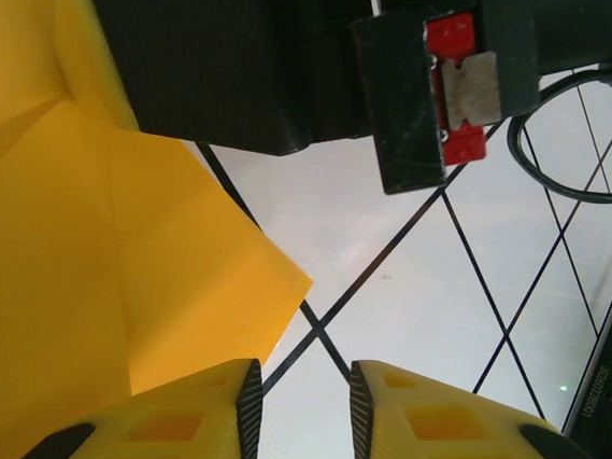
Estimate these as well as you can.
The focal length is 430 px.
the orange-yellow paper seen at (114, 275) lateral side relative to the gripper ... Left
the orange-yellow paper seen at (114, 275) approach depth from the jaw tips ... 1.3 inches
